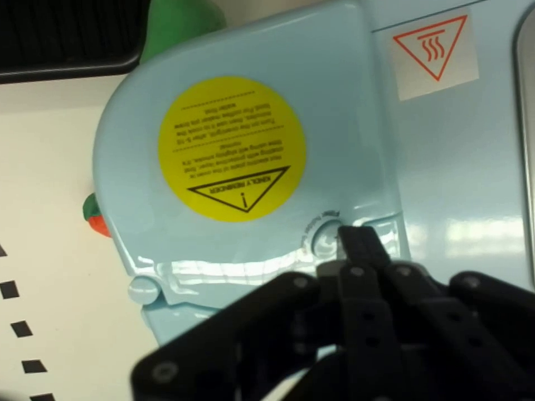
need width of the yellow round label at pixel <233, 147>
(A) 6.5cm
(B) 4.6cm
-> A
What's the depth of the round pale-blue button at pixel <325, 241> in this frame?
(A) 9.7cm
(B) 6.8cm
(C) 19.4cm
(D) 13.7cm
-> C
